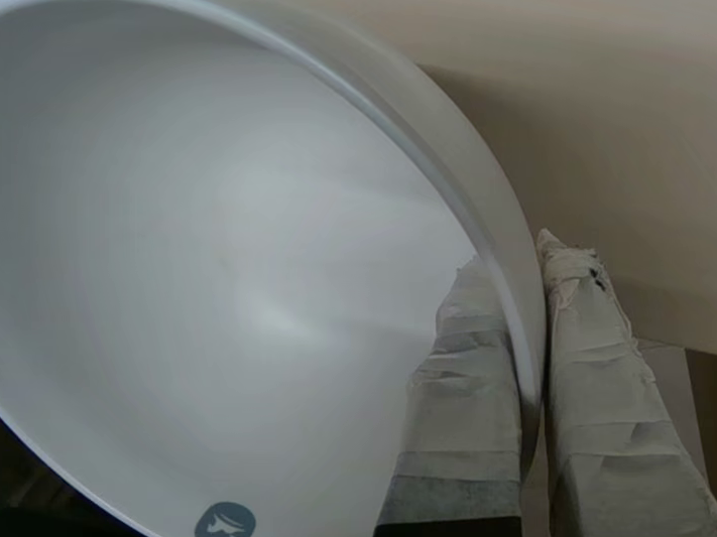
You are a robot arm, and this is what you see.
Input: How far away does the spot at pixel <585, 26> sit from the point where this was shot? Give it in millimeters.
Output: It's 166mm away.
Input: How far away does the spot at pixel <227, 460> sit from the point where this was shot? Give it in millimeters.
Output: It's 185mm away.
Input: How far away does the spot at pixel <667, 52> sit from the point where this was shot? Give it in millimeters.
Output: It's 161mm away.
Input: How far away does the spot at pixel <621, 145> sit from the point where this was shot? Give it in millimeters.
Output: It's 175mm away.
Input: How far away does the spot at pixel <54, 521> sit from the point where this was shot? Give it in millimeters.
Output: It's 481mm away.
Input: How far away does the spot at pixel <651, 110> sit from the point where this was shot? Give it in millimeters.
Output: It's 168mm away.
